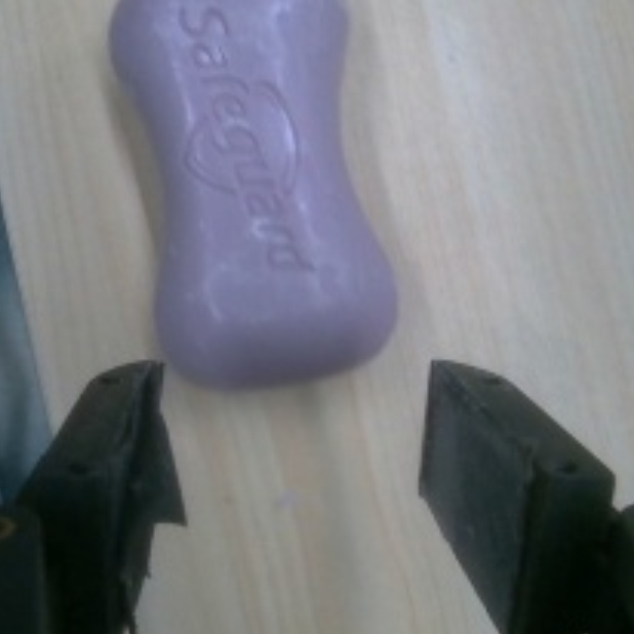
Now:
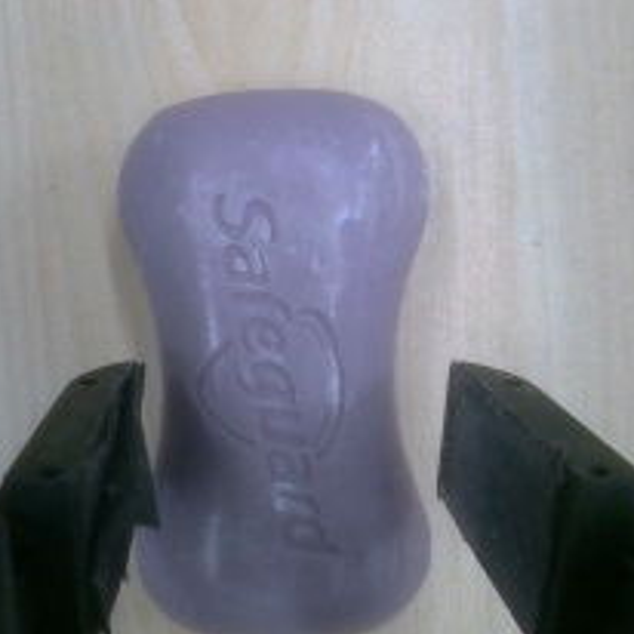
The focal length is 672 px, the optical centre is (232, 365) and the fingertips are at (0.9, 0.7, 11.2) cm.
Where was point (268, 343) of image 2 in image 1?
[233, 112]
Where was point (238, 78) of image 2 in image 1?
out of view
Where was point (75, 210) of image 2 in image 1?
[79, 93]
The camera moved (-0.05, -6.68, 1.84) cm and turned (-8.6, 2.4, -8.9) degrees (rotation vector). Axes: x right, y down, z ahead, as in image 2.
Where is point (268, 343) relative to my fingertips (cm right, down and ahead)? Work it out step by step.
Same point in image 1: (233, 112)
Lens distortion: small
With the camera's turn undone = (233, 112) rotated by (8.6, -2.4, 8.9) degrees = (254, -9)
Disparity in y = -9 - 343 = -352 px
Pixels from centre = -9 - 365 = -374 px
Depth = (focal length * move down - pixels from centre * move ahead) / disparity = (672 * (-6.68) - (-374) * 1.84) / (-352) = (-4488.96 - (-688.16)) / (-352) = -3800.8 / (-352) = 10.8 cm
Right of the camera = (x - centre x) * depth / focal length = (268 - 232) * 10.8 / 672 = 0.6 cm
Down from the camera = (y - centre y) * depth / focal length = (343 - 365) * 10.8 / 672 = -0.4 cm
From the fingertips = (right, down, depth) - fingertips = (0.6, -0.4, 10.8) - (0.9, 0.7, 11.2) = (-0.3, -1.1, -0.4) cm
Between the fingers? maybe
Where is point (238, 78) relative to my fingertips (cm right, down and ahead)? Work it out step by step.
Same point in image 1: out of view, so can't triangulate
Estimated depth ≈ 13.3 cm
Right of the camera = (x - centre x) * depth / focal length = (238 - 232) * 13.3 / 672 = 0.1 cm
Down from the camera = (y - centre y) * depth / focal length = (78 - 365) * 13.3 / 672 = -5.7 cm
From the fingertips = (right, down, depth) - fingertips = (0.1, -5.7, 13.3) - (0.9, 0.7, 11.2) = (-0.8, -6.4, 2.1) cm
Between the fingers? no
